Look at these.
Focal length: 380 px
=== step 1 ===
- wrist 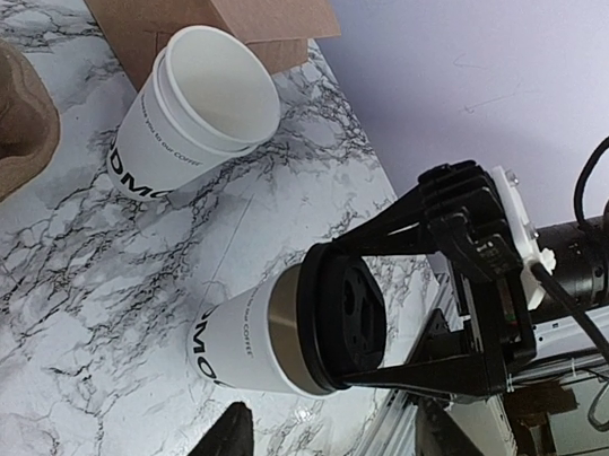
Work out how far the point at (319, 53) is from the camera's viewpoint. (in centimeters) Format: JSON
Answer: {"value_cm": 62.7}
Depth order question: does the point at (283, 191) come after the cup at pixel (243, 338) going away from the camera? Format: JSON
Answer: {"value": true}
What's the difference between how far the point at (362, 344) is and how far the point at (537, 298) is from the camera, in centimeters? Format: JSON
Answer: {"value_cm": 4.1}
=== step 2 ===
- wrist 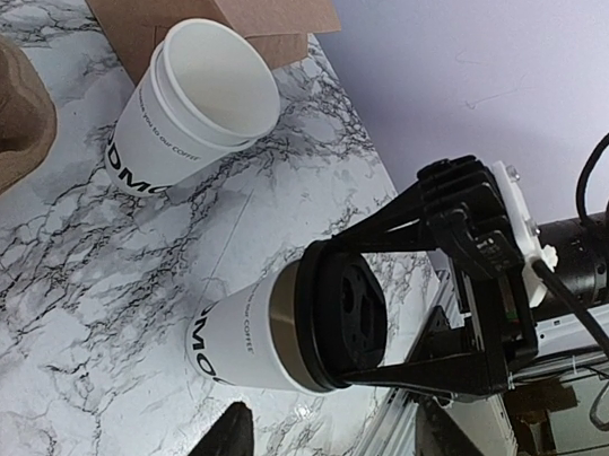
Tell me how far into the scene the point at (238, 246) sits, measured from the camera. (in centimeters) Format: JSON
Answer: {"value_cm": 34.9}
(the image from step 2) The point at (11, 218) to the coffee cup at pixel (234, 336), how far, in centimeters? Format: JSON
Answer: {"value_cm": 16.8}
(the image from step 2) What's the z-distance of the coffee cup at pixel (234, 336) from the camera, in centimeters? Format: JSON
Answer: {"value_cm": 22.2}
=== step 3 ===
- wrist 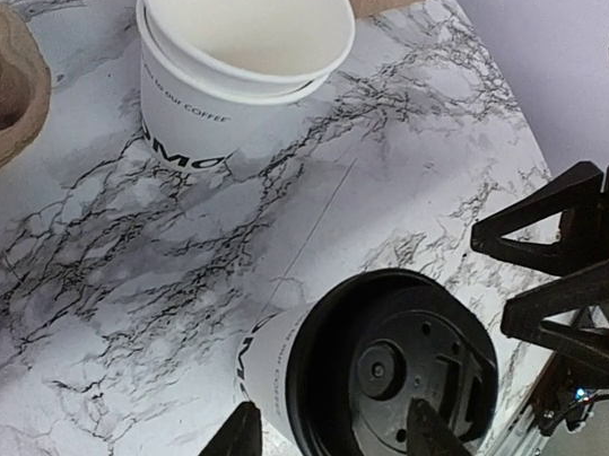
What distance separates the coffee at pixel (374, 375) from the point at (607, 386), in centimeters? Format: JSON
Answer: {"value_cm": 41.1}
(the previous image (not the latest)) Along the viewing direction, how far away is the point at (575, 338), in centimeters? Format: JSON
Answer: {"value_cm": 62.2}
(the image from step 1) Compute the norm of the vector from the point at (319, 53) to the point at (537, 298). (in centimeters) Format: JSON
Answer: {"value_cm": 58.6}
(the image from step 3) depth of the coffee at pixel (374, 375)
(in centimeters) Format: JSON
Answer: {"value_cm": 11.2}
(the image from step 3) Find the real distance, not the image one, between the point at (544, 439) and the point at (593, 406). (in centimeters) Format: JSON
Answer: {"value_cm": 16.9}
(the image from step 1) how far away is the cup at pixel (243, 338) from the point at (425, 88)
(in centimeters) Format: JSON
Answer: {"value_cm": 58.1}
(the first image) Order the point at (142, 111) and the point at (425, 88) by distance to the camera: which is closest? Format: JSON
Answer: {"value": "point at (142, 111)"}
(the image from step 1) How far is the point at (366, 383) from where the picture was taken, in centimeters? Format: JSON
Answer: {"value_cm": 18.6}
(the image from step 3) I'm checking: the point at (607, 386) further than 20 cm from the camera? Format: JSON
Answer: {"value": true}
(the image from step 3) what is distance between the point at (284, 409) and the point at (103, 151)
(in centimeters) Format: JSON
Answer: {"value_cm": 17.9}
